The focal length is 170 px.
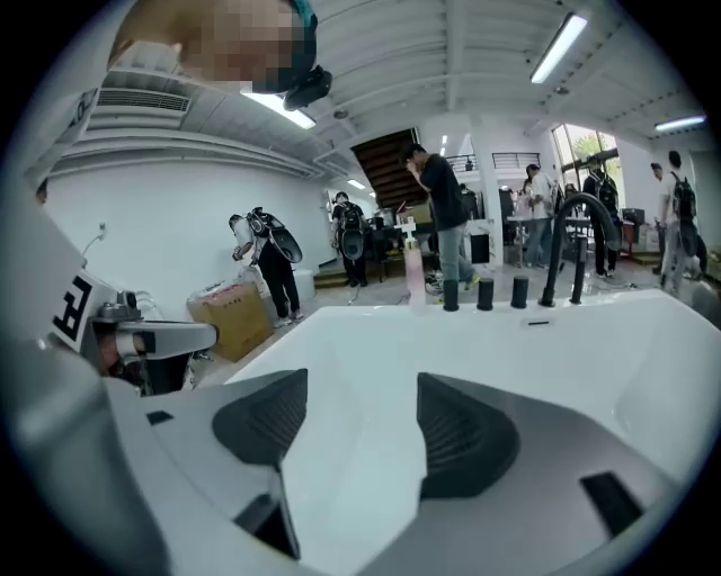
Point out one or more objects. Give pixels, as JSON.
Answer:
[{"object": "bottle", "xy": [412, 270]}]

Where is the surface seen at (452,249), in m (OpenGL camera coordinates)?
(0.760, 0.329, -1.333)

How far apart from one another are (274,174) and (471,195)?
3816 millimetres

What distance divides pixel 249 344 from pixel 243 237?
1148 millimetres

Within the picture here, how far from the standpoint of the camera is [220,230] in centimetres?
193.1

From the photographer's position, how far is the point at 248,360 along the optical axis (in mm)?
1411

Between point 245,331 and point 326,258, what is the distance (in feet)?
10.507

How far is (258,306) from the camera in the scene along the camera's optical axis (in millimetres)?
1693

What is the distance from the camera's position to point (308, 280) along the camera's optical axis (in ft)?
9.438

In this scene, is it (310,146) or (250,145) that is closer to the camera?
(250,145)

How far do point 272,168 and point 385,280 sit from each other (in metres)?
3.065

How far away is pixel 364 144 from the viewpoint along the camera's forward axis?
2890 mm

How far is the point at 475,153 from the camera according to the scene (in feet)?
6.887

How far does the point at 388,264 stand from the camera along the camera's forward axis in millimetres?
3299

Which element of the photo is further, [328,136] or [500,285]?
[328,136]

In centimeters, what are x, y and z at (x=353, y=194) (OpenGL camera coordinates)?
(-35.4, 311.8, -518.8)

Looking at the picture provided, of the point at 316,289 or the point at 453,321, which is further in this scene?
the point at 316,289

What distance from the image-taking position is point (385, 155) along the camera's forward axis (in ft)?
10.810
